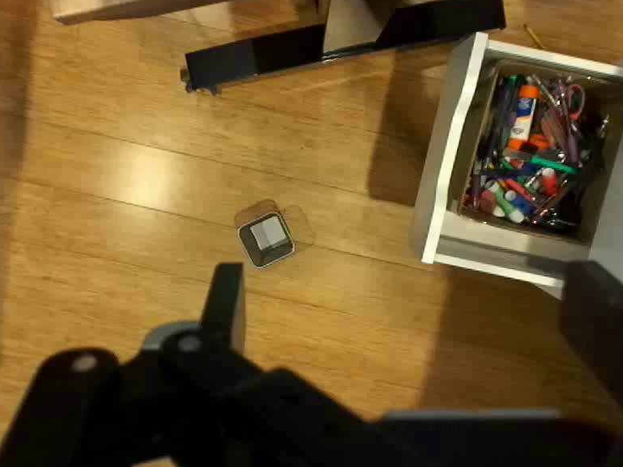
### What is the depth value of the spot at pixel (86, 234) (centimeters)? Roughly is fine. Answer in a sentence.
The spot at pixel (86, 234) is at a depth of 132 centimeters.

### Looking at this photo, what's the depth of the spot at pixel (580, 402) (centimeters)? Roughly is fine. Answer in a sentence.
The z-distance from the camera to the spot at pixel (580, 402) is 136 centimeters.

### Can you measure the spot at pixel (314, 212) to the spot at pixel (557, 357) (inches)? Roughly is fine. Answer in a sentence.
The straight-line distance between the spot at pixel (314, 212) and the spot at pixel (557, 357) is 25 inches.

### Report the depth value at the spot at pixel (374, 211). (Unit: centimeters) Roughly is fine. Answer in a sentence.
From where the picture was taken, the spot at pixel (374, 211) is about 130 centimeters away.

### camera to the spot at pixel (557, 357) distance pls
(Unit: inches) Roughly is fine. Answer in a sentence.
The depth of the spot at pixel (557, 357) is 53 inches.

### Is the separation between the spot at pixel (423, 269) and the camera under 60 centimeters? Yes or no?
No.

